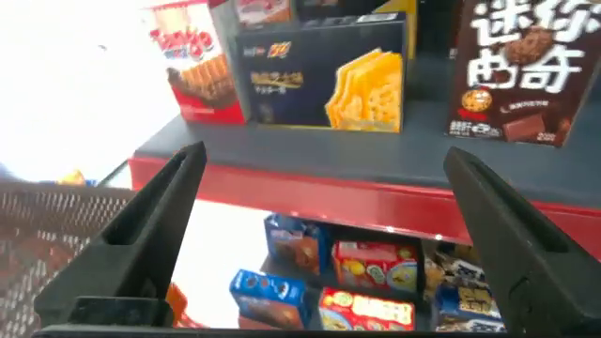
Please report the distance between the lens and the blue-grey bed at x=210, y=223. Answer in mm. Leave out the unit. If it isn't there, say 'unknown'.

unknown

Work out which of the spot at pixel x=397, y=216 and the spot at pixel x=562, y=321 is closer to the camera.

spot at pixel x=562, y=321

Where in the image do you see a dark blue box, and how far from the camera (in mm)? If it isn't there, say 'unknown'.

x=328, y=69, 288 millimeters

